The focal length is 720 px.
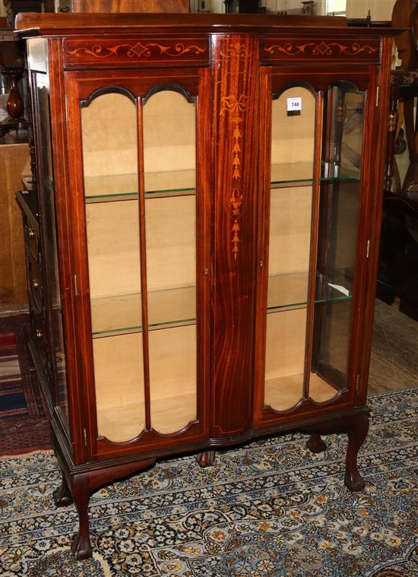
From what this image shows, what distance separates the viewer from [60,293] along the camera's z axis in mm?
2021

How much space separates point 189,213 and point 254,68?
433 millimetres

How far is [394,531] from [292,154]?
126cm

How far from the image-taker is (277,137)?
210 centimetres

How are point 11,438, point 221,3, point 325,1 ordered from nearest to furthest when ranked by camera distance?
point 11,438 → point 325,1 → point 221,3

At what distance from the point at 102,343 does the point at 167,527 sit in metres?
0.69

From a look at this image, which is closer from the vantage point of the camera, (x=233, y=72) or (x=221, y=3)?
(x=233, y=72)

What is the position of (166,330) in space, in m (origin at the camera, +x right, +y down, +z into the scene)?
(-0.13, 0.13, 2.17)

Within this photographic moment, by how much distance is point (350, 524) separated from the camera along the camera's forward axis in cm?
240

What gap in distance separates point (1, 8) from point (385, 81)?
7492 millimetres

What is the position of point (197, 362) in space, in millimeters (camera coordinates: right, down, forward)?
(-36, 226, 2225)

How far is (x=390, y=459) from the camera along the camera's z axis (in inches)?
110

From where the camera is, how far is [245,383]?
2.27 m

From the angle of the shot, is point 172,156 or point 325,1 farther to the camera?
point 325,1

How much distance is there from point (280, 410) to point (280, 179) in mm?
753

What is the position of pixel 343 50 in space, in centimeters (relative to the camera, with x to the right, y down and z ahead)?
(38, -68, 207)

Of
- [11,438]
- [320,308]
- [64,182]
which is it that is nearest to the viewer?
[64,182]

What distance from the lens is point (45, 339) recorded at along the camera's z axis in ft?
9.45

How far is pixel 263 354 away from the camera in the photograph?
2.29m

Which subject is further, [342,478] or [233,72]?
[342,478]

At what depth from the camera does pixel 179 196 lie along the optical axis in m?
2.04

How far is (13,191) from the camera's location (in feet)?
13.4

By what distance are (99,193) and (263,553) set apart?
121 centimetres
